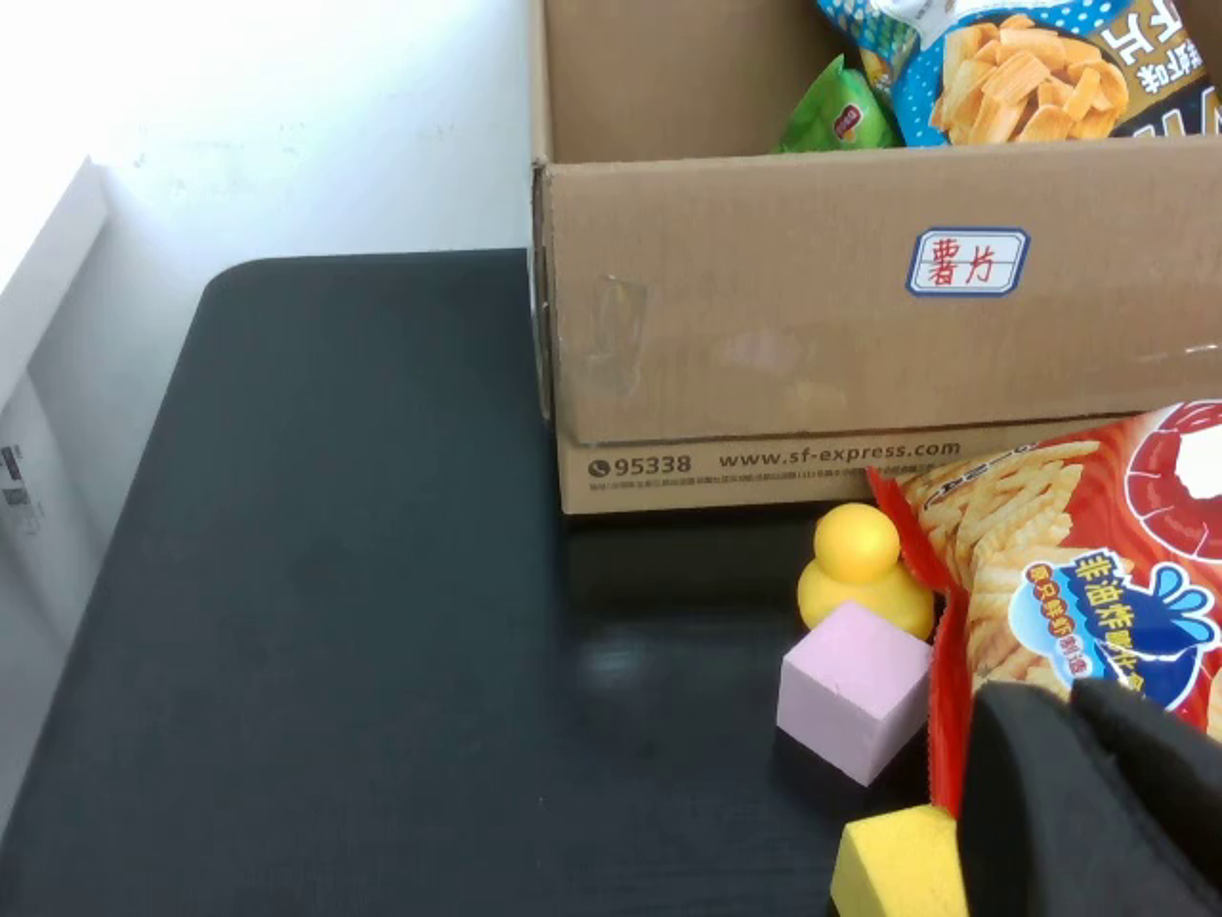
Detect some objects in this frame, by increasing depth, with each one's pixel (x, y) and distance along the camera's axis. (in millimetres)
yellow block: [905, 862], 306 mm
pink cube: [854, 690], 351 mm
yellow rubber duck: [856, 558], 394 mm
cardboard box: [722, 321], 397 mm
blue snack bag: [951, 71], 455 mm
green snack bag: [841, 111], 486 mm

